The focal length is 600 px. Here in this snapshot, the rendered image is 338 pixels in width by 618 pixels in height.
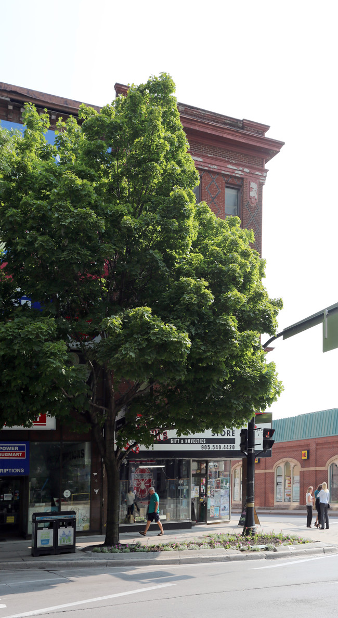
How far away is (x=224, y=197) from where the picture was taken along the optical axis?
2500cm

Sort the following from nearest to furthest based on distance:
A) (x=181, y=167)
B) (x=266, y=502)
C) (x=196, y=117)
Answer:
(x=181, y=167) < (x=196, y=117) < (x=266, y=502)

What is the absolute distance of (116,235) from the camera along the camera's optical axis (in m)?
14.4

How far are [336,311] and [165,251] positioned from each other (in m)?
4.42

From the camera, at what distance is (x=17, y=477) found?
743 inches

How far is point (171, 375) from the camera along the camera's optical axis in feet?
43.9

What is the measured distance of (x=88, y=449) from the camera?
786 inches

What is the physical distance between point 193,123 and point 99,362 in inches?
566

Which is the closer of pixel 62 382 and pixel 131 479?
pixel 62 382

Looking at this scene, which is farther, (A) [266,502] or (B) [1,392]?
(A) [266,502]

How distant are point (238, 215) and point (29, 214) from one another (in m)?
12.8

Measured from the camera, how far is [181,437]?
837 inches

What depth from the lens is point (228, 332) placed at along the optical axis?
1373 cm

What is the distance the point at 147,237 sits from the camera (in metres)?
14.9

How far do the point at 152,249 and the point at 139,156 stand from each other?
2.39m

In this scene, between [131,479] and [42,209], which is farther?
[131,479]

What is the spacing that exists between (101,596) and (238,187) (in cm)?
1898

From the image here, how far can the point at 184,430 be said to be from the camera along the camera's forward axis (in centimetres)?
1576

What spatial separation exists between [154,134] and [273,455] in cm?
3457

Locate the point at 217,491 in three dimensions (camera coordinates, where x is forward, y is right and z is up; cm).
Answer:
(2331, 188, -711)

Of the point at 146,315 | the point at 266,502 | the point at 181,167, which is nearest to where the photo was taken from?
the point at 146,315

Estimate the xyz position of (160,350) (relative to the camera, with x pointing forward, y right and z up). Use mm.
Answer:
(12773, -183, -883)

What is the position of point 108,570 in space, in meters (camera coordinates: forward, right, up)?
(13.46, -1.36, -5.90)
